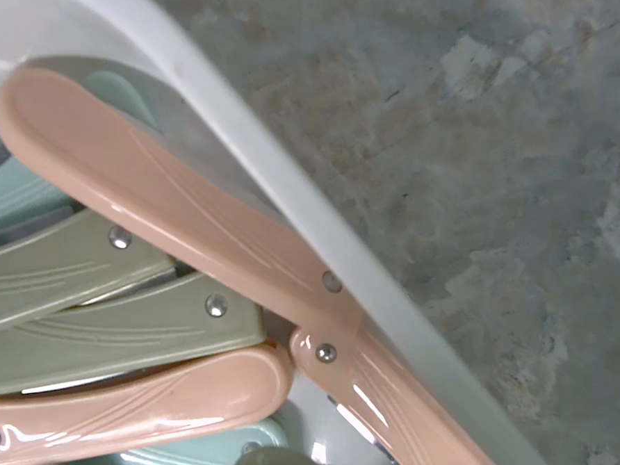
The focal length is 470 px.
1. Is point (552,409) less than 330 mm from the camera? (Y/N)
Y
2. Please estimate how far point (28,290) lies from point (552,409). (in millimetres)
157 mm
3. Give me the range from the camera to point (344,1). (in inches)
5.0 in
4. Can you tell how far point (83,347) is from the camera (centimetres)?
12.4 cm
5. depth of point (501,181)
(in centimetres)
13.7 cm
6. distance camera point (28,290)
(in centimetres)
11.7 cm
